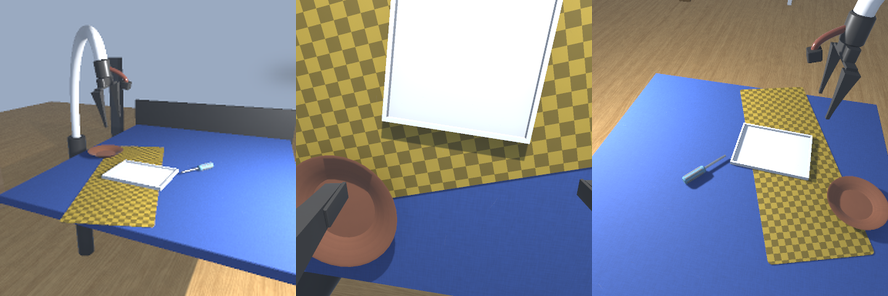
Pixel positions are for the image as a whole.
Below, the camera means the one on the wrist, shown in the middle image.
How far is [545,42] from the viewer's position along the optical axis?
268mm

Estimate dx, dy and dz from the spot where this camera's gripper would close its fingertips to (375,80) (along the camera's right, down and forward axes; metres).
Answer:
(-0.085, -0.093, 0.177)

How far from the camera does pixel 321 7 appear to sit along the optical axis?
0.927 ft

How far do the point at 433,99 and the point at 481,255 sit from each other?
207 mm

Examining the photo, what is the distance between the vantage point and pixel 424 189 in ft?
1.06

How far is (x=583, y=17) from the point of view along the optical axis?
261mm

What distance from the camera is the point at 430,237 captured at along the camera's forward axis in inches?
13.49

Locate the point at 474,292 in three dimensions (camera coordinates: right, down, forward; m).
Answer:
(0.041, 0.195, 0.358)

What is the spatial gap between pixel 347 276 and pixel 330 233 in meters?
0.07

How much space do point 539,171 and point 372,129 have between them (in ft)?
0.66

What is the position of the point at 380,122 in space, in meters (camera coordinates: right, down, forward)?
(-0.074, -0.030, 0.308)

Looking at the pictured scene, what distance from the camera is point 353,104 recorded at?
306 millimetres

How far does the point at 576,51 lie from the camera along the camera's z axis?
26.9cm

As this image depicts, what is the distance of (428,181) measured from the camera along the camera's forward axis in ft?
1.05

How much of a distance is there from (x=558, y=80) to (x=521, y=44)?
55 millimetres

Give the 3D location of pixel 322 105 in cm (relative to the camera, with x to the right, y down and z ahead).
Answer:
(-14.2, -4.9, 31.0)

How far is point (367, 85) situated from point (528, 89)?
0.18 m

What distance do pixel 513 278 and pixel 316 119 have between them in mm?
319

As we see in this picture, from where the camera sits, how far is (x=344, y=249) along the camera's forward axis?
13.58 inches
